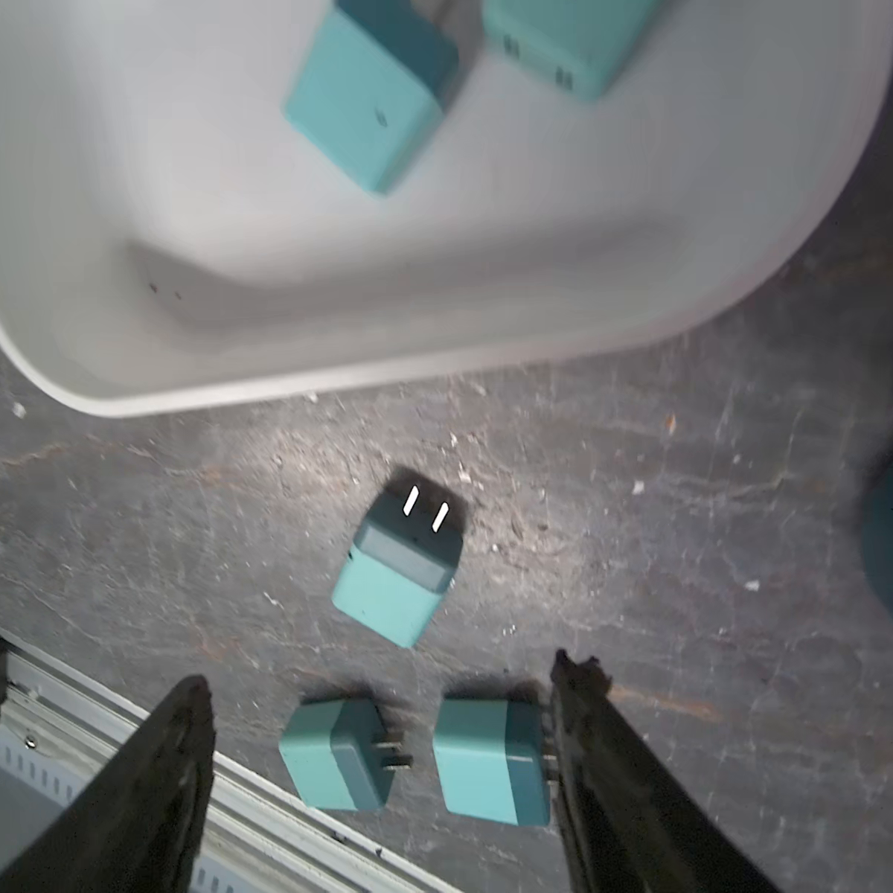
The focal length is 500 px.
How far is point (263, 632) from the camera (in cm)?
25.9
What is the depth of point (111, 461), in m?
0.26
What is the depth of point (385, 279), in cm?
19.3
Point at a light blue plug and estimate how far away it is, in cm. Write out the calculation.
Position in the image: (364, 103)
Edge pixels: (315, 40), (433, 130)
Apparent size = sqrt((433 - 315)**2 + (130 - 40)**2) = 148 px
Actual size ~ 4.5 cm
Depth = focal length * actual size / apparent size = 500 * 4.5 / 148 = 15.2 cm
